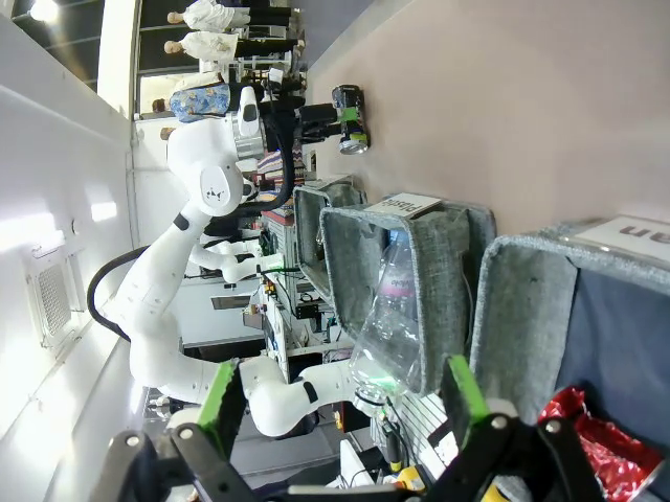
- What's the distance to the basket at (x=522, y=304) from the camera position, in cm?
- 31.8 cm or so.
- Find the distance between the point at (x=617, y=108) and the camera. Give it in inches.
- It's about 8.8 in away.
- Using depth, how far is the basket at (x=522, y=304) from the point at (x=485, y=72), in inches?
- My estimate is 10.0 in.
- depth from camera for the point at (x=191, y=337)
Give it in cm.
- Estimated at 530.9 cm.
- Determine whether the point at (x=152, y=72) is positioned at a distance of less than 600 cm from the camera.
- Yes
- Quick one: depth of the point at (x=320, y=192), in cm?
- It's about 74.5 cm away.
